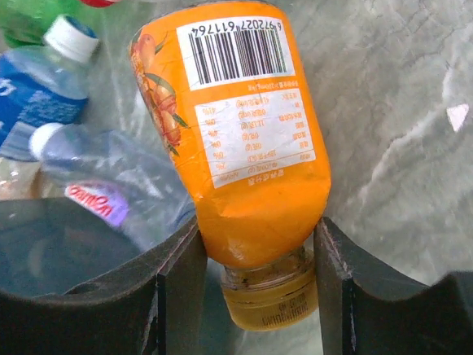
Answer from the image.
**Which way in the image would the pink label seen at (x=106, y=194) need to slide to cover the orange label seen at (x=216, y=61), right or left?
Options: left | right**
right

**Two boxes are each made to snugly fit one item, the orange label seen at (x=216, y=61) or the white cap seen at (x=70, y=38). Which box is made for the orange label seen at (x=216, y=61), the bigger box or the smaller box?
Options: the smaller box | the bigger box**
the bigger box

**Which edge of the image, left or right, should be trimmed inward to remove the pink label seen at (x=106, y=194) while keeping the orange label seen at (x=216, y=61)?
Options: left | right**
left

**If a ripple spread out evenly in all directions from the camera, which object would it pass first, the orange label seen at (x=216, y=61) or the white cap seen at (x=70, y=38)?
Options: the orange label | the white cap**
the orange label

**If the white cap seen at (x=70, y=38) were slid straight up to the top edge of the photo, would it still be in the left half?
Options: no | yes**
yes

**If an opening were sized for the orange label seen at (x=216, y=61) but the white cap seen at (x=70, y=38) needed to pass through, would it be too wide or too narrow?
Options: too wide | too narrow**
too wide

